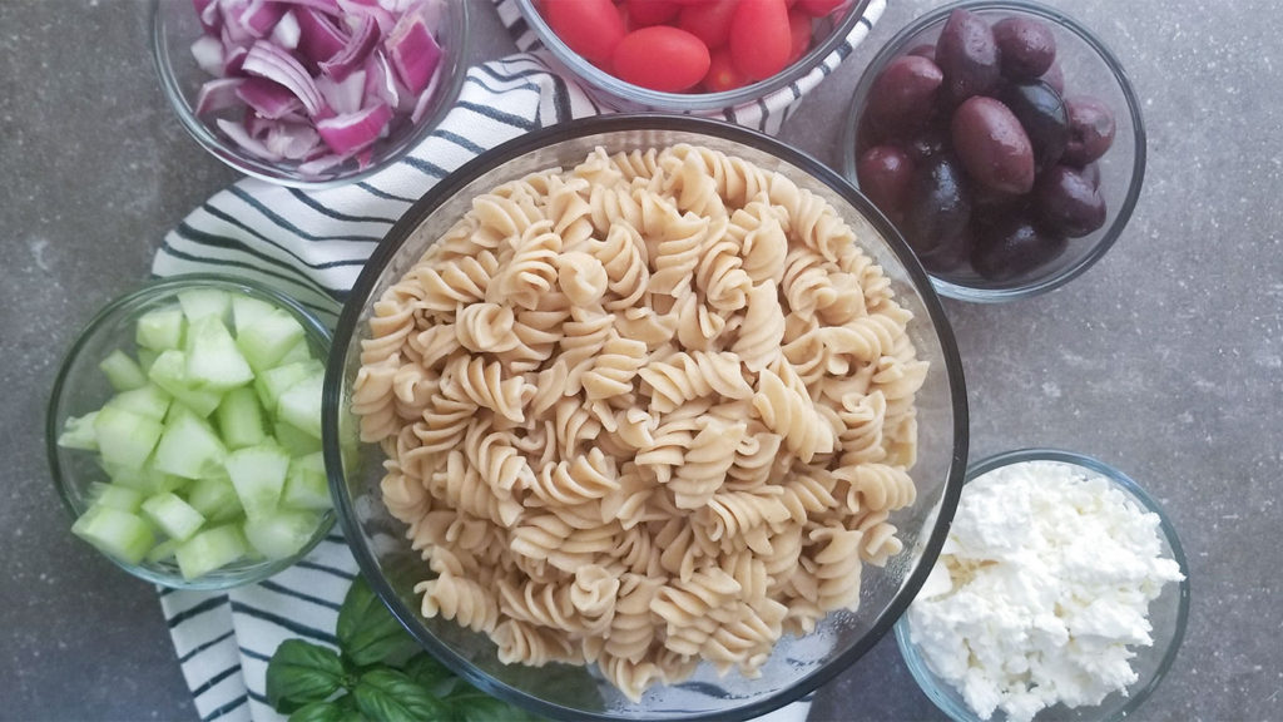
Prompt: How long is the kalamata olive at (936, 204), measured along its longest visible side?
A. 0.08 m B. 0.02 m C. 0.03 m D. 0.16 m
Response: C

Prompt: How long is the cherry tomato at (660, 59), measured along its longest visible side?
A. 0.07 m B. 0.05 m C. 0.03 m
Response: C

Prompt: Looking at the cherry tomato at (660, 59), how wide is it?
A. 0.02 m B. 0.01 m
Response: A

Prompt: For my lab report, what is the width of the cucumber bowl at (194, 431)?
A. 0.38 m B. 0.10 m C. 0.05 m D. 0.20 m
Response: B

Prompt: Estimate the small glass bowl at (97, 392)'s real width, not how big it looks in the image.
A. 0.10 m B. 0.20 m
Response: A

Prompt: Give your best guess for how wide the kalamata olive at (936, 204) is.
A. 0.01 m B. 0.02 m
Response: B

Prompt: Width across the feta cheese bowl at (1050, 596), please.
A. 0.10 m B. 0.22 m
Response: A

